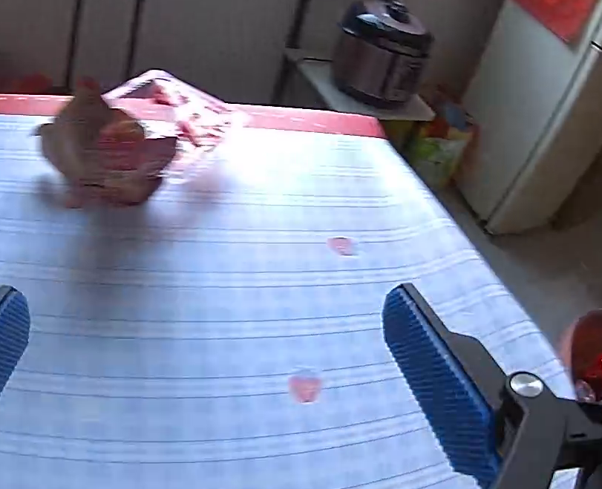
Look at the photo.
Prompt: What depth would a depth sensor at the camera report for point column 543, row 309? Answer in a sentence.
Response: From the lens, point column 543, row 309 is about 157.2 cm away.

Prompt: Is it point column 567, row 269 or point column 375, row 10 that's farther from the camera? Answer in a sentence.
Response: In terms of distance to the camera, between point column 567, row 269 and point column 375, row 10 the larger belongs to point column 567, row 269.

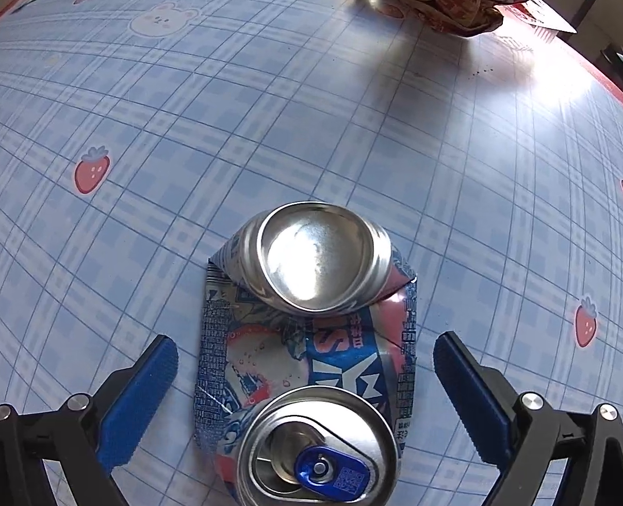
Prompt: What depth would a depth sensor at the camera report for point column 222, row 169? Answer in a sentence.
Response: From the lens, point column 222, row 169 is about 14.2 cm away.

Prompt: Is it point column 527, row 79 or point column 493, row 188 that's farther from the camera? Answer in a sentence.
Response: In terms of distance to the camera, between point column 527, row 79 and point column 493, row 188 the larger belongs to point column 527, row 79.

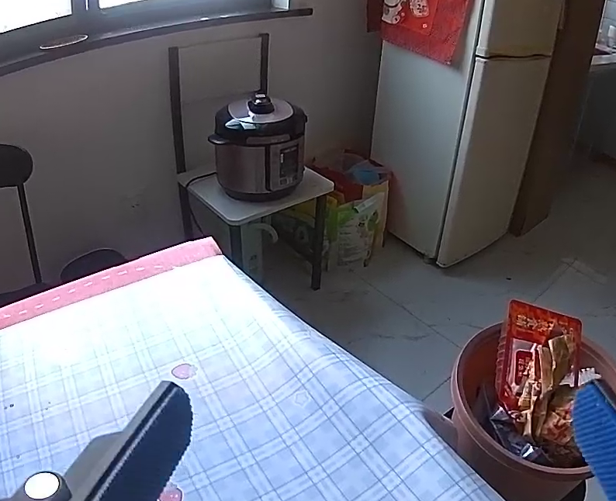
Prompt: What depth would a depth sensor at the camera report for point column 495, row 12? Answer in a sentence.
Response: From the lens, point column 495, row 12 is about 125.2 cm away.

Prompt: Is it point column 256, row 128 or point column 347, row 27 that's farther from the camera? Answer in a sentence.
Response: In terms of distance to the camera, between point column 256, row 128 and point column 347, row 27 the larger belongs to point column 347, row 27.

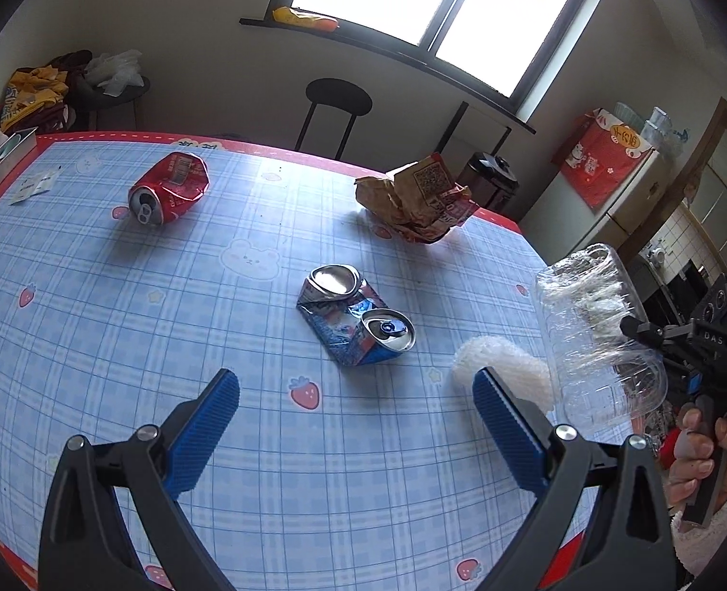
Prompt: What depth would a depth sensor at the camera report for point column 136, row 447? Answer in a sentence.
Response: From the lens, point column 136, row 447 is about 5.2 cm away.

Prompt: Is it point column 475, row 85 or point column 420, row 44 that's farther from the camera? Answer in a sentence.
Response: In terms of distance to the camera, between point column 475, row 85 and point column 420, row 44 the larger belongs to point column 475, row 85.

